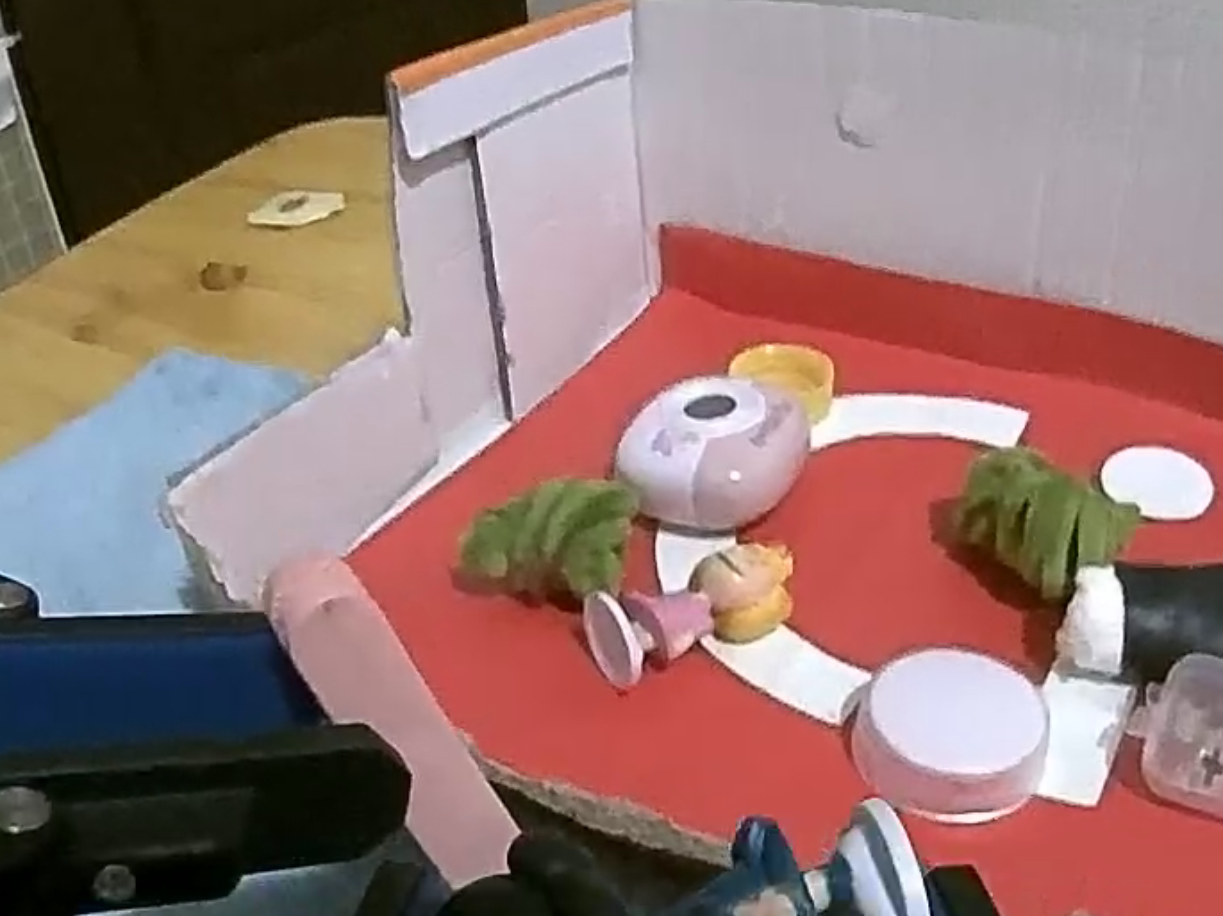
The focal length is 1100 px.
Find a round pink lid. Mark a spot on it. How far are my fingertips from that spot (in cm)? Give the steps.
Where the fingertips would meet: pixel (679, 914), depth: about 12.9 cm
Round pink lid: pixel (950, 724), depth: about 21.0 cm
Forward = object depth - fingertip depth = 21.0 - 12.9 = 8.1 cm
Right of the fingertips: about 5.4 cm
Down from the fingertips: about -1.4 cm
Total distance = sqrt(forward^2 + right^2 + down^2) = sqrt(8.1^2 + 5.4^2 + (-1.4)^2) = 9.8 cm
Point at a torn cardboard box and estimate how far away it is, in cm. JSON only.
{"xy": [1139, 241], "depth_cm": 28.4}
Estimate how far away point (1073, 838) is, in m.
0.20
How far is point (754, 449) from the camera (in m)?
0.27
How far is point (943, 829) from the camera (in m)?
0.20
